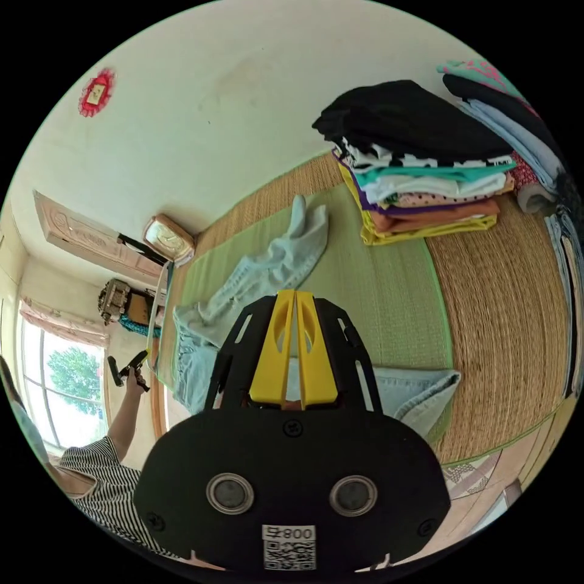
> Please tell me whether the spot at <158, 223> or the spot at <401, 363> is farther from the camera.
The spot at <158, 223>
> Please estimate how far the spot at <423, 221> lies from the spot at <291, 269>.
33.9 centimeters
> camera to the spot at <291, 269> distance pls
46.1 centimeters
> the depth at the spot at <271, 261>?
51.2 centimeters
